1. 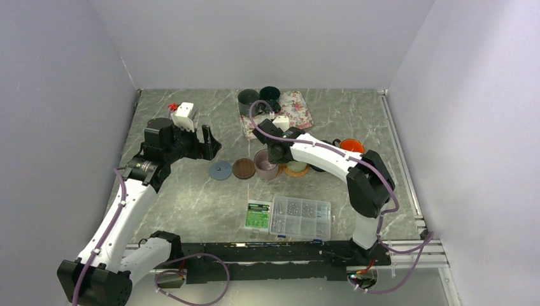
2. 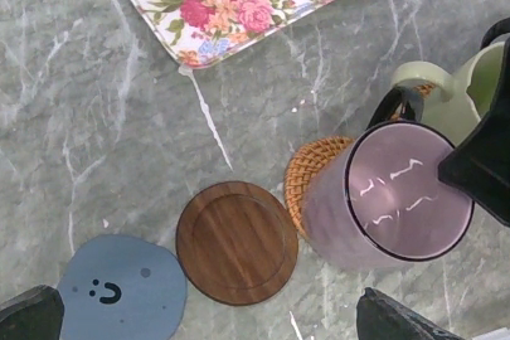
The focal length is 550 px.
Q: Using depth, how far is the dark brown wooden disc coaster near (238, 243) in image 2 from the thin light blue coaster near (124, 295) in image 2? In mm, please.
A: 88
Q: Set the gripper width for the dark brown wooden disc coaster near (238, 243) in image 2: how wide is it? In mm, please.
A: 91
